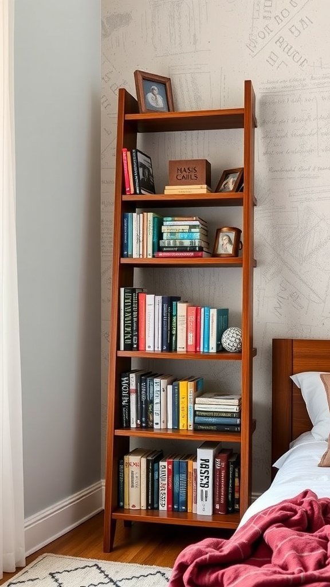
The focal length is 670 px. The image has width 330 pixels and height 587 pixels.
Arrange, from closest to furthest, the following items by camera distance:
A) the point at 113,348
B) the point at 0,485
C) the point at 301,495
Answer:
1. the point at 301,495
2. the point at 0,485
3. the point at 113,348

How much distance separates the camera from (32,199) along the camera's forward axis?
2.79m

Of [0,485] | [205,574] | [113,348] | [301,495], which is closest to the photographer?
[205,574]

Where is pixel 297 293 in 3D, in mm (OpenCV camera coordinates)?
(623, -1, 3174)

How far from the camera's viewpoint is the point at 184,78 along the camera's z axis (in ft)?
11.0

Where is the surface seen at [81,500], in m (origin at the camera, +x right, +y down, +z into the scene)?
(-0.40, 0.99, 3.23)

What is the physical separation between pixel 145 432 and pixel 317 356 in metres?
0.85

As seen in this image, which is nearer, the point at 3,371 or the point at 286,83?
the point at 3,371

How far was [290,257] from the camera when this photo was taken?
125 inches

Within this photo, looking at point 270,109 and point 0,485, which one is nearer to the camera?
point 0,485

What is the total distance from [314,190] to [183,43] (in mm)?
989

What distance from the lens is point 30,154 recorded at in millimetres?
2783

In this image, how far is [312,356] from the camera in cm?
306

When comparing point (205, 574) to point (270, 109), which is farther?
point (270, 109)

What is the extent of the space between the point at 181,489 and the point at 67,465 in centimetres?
56

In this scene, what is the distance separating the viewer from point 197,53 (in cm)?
331

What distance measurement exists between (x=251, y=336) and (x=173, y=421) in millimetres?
508

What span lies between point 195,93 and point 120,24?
556mm

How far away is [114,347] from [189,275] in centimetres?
58

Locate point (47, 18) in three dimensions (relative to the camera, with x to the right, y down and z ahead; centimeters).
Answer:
(-51, -120, 294)

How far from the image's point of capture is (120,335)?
301 centimetres

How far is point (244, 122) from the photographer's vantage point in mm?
2932

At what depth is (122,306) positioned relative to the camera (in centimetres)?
299
